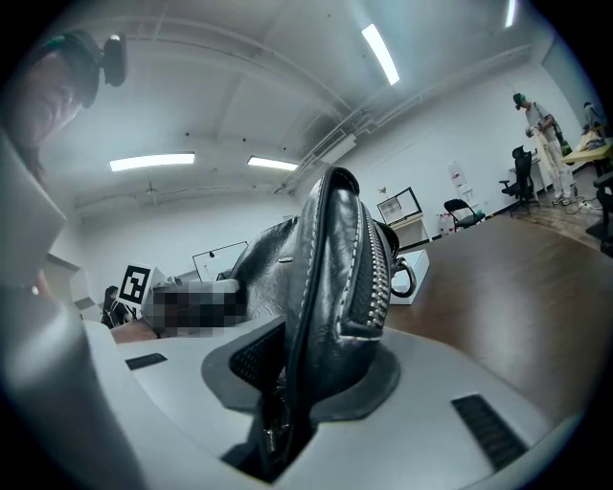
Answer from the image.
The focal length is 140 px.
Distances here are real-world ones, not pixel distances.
Prompt: Measure the spot at pixel (x=235, y=242) to the spot at pixel (x=225, y=193), straight line.
Response: 1.34 metres

Prompt: From where this photo was taken, how far away is the spot at pixel (x=252, y=171)?
Response: 3.35 metres

Prompt: Find the distance between the spot at pixel (x=272, y=206) and the spot at pixel (x=242, y=200).
Response: 0.95 metres

